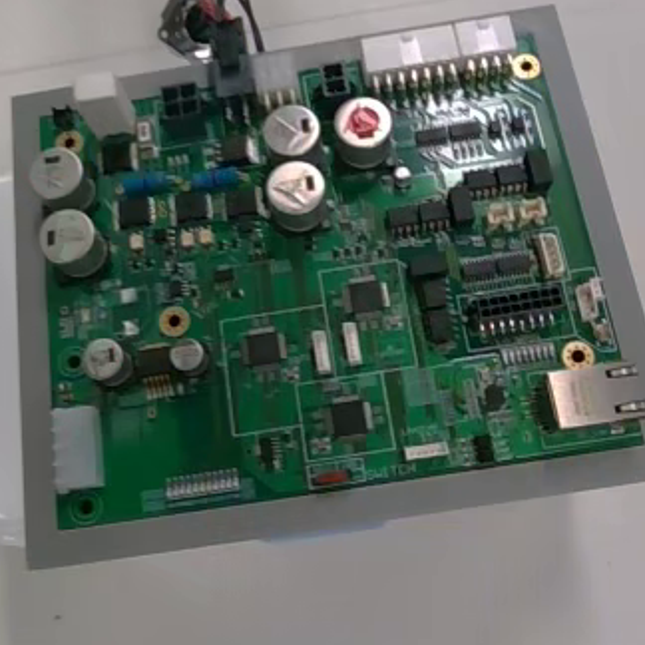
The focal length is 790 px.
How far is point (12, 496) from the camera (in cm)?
26.7
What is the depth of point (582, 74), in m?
0.415
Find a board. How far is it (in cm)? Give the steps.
Position in the image: (401, 327)
Opposite edges: (48, 318), (590, 240)
Size in pixels = sqrt((590 - 48)^2 + (318 - 240)^2) = 548 px
Physical size ≈ 17.1 cm
Depth = focal length * physical size / size in pixels = 790 * 17.1 / 548 = 24.7 cm
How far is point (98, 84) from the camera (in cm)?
24.5
